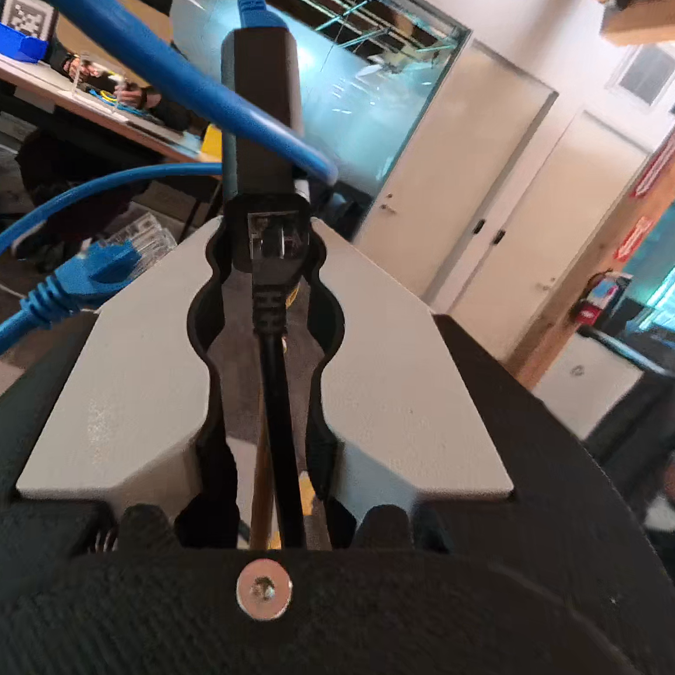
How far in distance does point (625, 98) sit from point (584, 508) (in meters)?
5.186

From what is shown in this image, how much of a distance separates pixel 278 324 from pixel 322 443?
0.045 metres

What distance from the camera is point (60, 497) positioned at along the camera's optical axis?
62mm

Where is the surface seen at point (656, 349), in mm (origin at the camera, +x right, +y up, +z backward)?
(2831, -10, -4890)

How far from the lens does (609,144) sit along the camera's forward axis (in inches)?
172.41

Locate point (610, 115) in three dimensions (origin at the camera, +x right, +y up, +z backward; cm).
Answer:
(230.7, 198.1, -422.1)

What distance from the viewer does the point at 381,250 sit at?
4365mm

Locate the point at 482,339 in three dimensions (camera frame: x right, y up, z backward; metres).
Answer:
(1.383, 0.059, -5.111)

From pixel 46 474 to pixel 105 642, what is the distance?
0.085 ft

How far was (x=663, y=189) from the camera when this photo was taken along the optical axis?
3124 millimetres

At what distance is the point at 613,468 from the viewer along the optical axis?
1.759 m

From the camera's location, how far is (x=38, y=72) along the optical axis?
1.428 metres

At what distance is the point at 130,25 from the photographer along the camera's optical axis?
0.054m

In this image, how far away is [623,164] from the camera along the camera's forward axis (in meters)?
4.520

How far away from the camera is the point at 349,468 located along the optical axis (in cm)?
7.5
